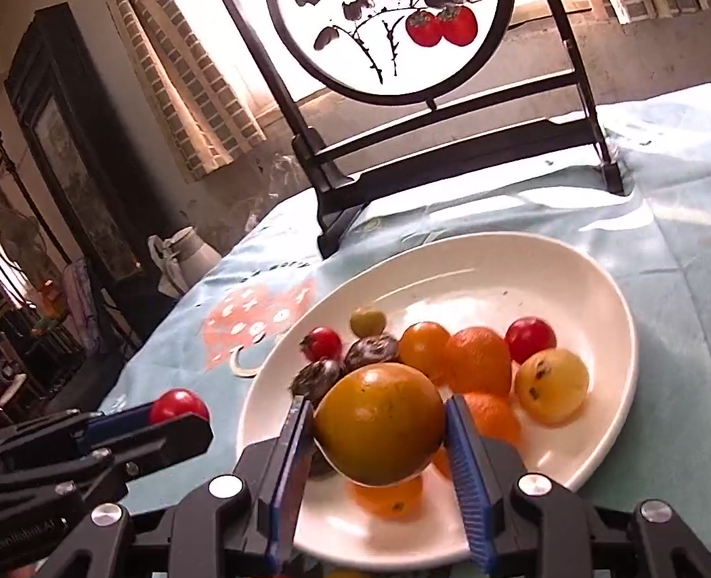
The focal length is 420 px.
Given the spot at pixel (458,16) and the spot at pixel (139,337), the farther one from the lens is the spot at pixel (139,337).
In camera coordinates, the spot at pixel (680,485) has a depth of 12.6 cm.
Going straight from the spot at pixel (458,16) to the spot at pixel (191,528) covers 44.6 cm.
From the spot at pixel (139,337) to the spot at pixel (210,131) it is 124.0 cm.
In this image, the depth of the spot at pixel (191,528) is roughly 6.4 cm.
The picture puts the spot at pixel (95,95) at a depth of 129.4 cm.
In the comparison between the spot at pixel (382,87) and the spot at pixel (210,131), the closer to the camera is the spot at pixel (382,87).
